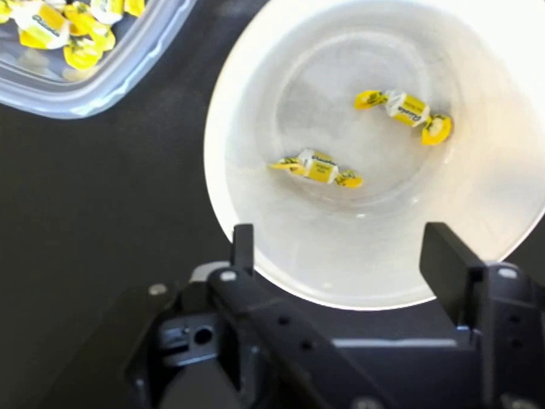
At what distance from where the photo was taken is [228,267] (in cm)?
12.6

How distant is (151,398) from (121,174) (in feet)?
0.635

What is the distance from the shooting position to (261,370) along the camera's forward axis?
0.097 metres

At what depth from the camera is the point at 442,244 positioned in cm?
15.2

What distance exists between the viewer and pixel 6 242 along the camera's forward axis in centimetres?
28.5

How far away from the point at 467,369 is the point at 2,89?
213mm

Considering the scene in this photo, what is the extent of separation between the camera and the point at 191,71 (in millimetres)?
251

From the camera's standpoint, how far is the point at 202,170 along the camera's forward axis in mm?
274

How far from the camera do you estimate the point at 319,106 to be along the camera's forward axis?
0.251 metres

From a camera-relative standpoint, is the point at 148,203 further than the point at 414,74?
Yes

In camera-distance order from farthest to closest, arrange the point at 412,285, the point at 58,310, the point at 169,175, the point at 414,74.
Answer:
the point at 58,310 → the point at 169,175 → the point at 414,74 → the point at 412,285

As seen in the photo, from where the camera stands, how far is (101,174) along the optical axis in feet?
0.891

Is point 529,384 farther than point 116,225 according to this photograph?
No

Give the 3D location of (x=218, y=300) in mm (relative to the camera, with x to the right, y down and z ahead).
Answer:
(-14, 25, 112)

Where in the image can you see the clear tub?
(62, 99)

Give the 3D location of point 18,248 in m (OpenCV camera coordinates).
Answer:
(-0.169, 0.029, 0.287)

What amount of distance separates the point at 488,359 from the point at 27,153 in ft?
0.885

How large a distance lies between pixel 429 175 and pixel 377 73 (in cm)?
6.6
